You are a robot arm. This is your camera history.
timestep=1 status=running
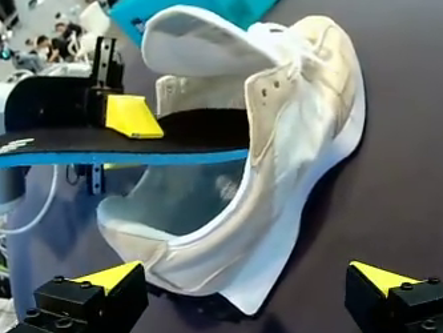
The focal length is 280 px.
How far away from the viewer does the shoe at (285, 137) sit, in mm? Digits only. 164
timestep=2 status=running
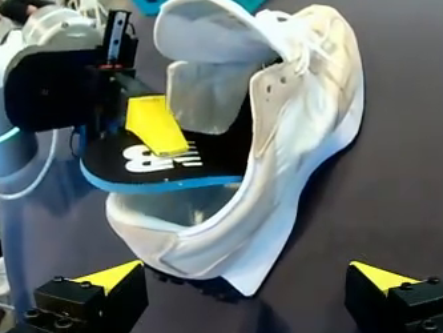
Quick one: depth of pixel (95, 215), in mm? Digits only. 345
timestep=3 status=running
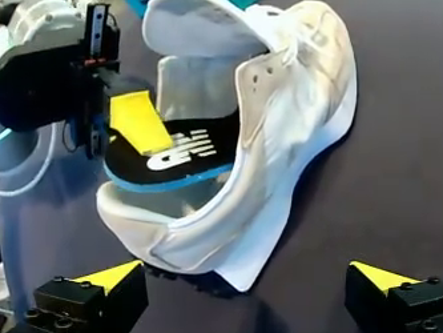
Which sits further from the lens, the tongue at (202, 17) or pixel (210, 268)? pixel (210, 268)
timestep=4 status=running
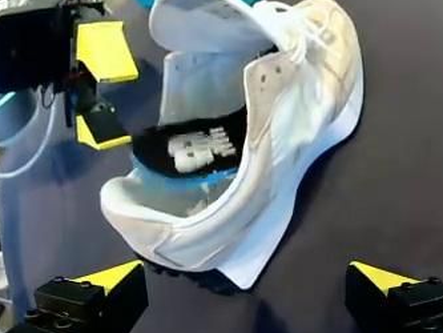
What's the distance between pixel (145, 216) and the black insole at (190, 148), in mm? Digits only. 59
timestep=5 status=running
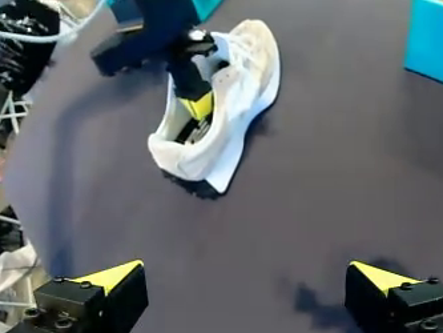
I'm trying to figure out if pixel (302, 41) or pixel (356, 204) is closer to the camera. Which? pixel (356, 204)
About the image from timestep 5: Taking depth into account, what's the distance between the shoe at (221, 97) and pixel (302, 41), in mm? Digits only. 206
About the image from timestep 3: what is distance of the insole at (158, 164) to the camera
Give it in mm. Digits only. 150
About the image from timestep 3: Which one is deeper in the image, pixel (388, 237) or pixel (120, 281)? pixel (388, 237)
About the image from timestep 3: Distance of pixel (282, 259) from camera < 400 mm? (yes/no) yes
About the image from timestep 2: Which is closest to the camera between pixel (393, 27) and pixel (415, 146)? pixel (415, 146)
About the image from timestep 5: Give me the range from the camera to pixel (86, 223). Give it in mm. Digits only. 496
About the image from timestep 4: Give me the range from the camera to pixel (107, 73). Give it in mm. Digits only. 129
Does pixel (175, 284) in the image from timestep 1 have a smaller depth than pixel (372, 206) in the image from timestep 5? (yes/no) yes
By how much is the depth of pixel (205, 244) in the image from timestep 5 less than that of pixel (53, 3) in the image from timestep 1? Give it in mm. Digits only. 4442
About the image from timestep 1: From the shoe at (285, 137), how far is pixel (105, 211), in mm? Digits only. 112
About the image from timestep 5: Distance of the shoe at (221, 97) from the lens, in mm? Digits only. 333
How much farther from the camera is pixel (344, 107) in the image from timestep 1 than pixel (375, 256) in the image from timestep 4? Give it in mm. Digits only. 29
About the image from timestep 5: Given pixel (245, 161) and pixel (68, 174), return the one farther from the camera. pixel (68, 174)
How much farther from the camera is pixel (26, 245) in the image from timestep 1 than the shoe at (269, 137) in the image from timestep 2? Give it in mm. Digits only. 339
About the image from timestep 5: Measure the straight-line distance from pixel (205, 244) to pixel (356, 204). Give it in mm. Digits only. 209
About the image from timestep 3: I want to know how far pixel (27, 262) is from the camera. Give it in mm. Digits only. 389
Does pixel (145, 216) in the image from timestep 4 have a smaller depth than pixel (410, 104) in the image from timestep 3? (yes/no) yes
